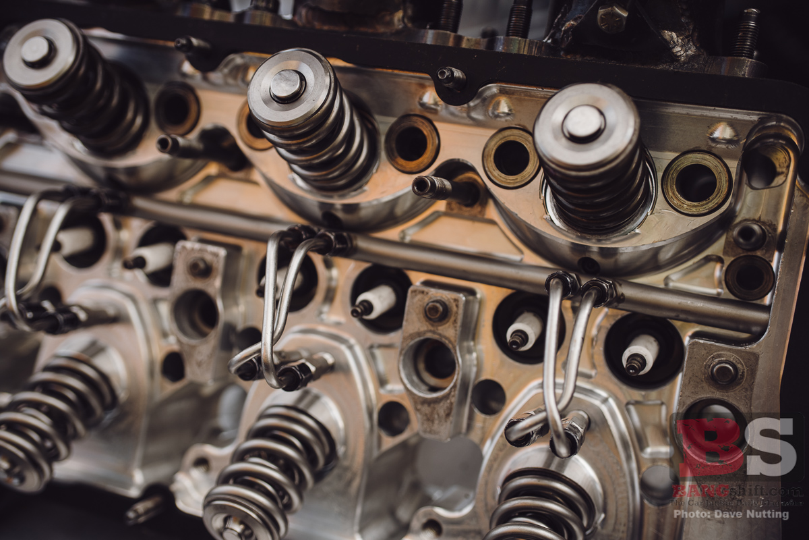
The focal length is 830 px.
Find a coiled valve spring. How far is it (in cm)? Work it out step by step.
Position in the image: (312, 120)
Endpoints: (267, 60), (357, 181)
Size in pixels = √((357 − 267)² + (181 − 60)²) = 151 px
Physical size ≈ 5.4 cm
Depth = focal length × physical size ÷ size in pixels = 830 × 5.4 ÷ 151 = 29.7 cm
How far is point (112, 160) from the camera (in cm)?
37.1
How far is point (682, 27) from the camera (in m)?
0.299
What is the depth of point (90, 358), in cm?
38.0
